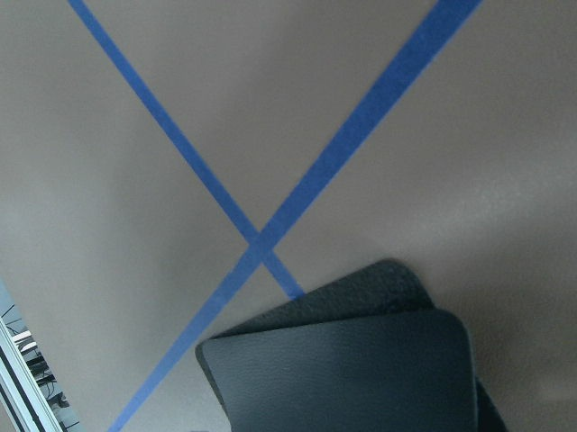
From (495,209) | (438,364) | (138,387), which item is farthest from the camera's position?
(138,387)

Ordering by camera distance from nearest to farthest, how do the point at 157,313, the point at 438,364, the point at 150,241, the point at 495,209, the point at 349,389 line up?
the point at 495,209
the point at 438,364
the point at 349,389
the point at 150,241
the point at 157,313

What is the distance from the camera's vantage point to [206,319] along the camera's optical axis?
25.0 cm

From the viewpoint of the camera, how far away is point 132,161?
25.2cm

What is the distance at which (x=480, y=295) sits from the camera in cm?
14.2

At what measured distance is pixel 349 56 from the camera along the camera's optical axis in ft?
0.484

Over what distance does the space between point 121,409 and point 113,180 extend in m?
0.230

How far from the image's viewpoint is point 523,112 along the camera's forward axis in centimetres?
12.0

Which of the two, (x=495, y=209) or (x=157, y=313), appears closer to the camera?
(x=495, y=209)

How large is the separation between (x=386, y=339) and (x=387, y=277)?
0.084 feet

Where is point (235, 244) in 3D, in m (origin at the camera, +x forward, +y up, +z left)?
(0.214, -0.015, 0.027)

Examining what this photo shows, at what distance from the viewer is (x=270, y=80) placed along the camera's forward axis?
171 millimetres

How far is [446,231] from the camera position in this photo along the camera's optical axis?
143 mm

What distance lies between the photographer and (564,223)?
0.121 meters

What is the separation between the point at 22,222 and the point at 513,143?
43.2 centimetres

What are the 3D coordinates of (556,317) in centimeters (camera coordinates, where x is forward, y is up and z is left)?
(12.9, -3.2, -8.3)

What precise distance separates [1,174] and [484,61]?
1.450 ft

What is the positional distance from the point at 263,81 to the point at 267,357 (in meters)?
0.136

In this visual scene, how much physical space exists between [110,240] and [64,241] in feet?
0.273

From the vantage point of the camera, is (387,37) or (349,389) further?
(349,389)

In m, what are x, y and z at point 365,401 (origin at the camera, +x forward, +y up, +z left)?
(0.180, -0.081, -0.033)

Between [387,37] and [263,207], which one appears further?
[263,207]

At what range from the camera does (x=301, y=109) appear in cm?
16.6
